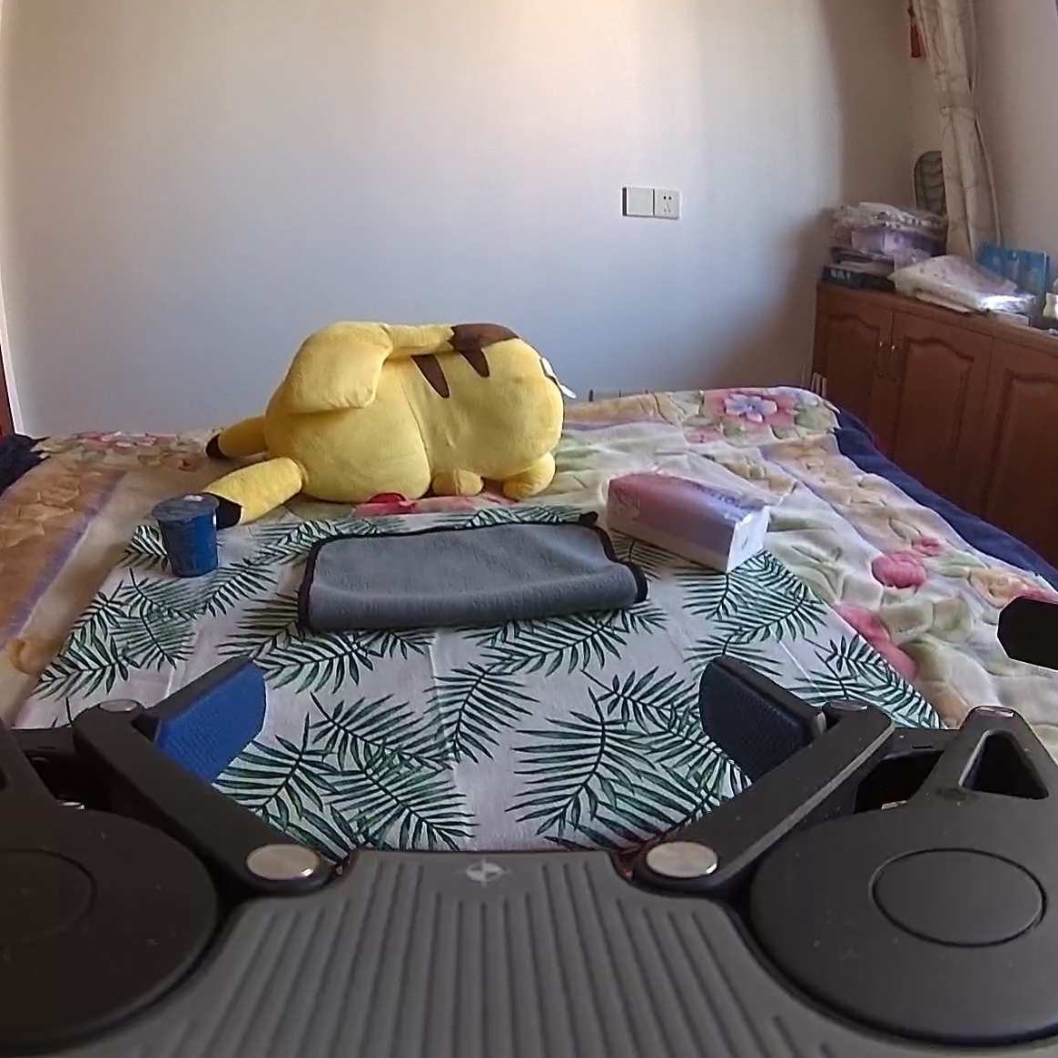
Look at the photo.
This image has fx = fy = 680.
<question>Suppose a fan blew on the blue cup from the side that faces away from the centre of the picture. Which way would it get pushed, right or left?</question>
<answer>Right.</answer>
<question>To pan the camera from the blue cup toward the yellow plush toy, which way should it turn, right or left?</question>
<answer>Right.</answer>
<question>Starting from the centre of the picture, which direction leads away from the tissue box seen at [715, 527], right or left?</question>
<answer>Left.</answer>
<question>If the robot turned its wrist camera as little as possible so that the tissue box seen at [715, 527] just slipped out of view, would it turn right or left?</question>
<answer>Left.</answer>
